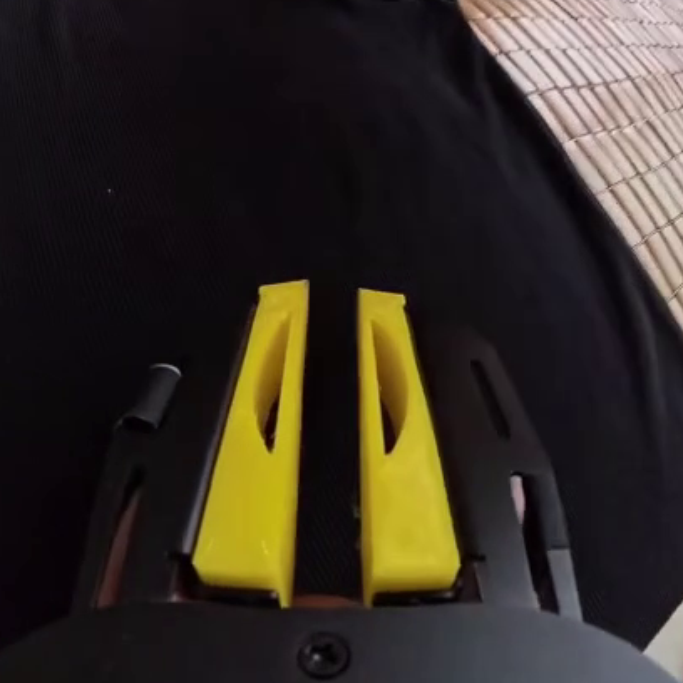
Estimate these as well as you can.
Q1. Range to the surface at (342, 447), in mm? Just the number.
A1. 184

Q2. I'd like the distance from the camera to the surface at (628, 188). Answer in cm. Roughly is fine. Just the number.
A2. 29

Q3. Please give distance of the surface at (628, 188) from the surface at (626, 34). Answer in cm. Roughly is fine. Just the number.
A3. 26

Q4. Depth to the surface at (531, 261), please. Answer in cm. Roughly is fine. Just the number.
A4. 23

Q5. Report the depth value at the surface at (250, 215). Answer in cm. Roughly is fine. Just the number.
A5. 20

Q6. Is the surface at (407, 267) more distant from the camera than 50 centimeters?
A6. Nope

